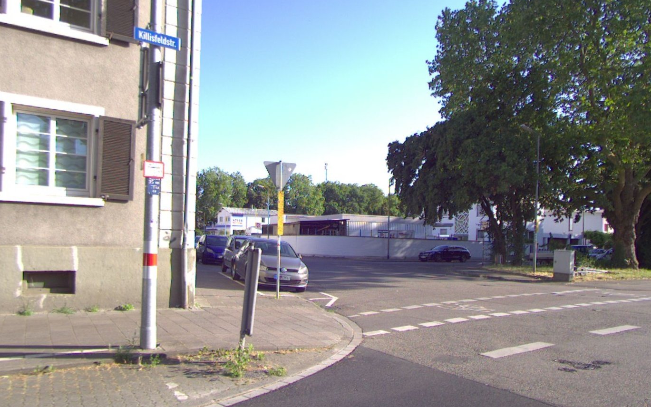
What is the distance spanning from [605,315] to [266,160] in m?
7.96

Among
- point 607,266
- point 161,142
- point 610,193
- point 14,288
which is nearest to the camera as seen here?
point 14,288

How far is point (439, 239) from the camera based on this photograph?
4336 cm

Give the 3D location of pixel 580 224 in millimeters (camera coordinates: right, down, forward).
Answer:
(38183, 3131, 71709)

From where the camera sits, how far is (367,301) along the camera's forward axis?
11.2m

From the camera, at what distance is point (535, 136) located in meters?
23.5

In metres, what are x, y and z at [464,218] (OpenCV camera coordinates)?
(17.19, 1.82, 58.71)

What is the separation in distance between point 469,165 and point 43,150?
20.3m

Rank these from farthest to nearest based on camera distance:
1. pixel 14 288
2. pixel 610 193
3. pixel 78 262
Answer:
1. pixel 610 193
2. pixel 78 262
3. pixel 14 288

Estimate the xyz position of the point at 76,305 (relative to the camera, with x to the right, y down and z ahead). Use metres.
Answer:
(-4.43, 1.75, 8.05)

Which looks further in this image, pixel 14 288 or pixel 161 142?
pixel 161 142

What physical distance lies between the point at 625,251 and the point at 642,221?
23.9 feet

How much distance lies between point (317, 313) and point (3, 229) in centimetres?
569

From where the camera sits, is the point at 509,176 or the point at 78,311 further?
the point at 509,176

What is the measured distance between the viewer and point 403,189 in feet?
99.6

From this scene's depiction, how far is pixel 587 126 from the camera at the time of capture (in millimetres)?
23138

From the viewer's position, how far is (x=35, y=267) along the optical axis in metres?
7.91

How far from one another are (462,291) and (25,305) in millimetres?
10382

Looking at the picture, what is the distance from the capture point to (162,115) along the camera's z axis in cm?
900

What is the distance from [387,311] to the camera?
958cm

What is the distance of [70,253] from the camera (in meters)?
8.01

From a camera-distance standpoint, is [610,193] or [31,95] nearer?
[31,95]

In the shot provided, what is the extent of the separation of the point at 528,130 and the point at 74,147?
73.1 ft
